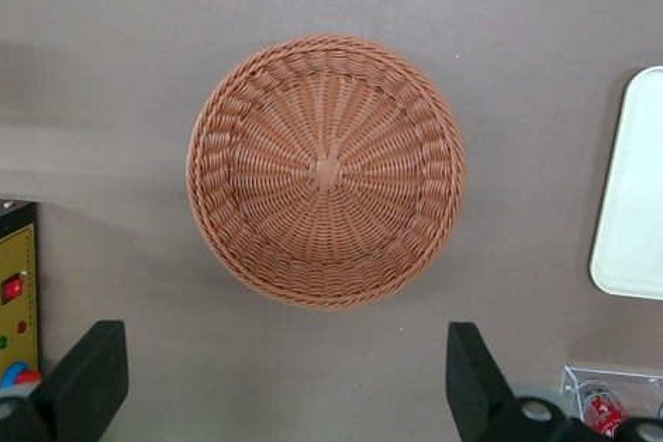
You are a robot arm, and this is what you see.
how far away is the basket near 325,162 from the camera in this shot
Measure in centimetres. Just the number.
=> 61.0
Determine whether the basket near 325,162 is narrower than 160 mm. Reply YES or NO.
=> NO
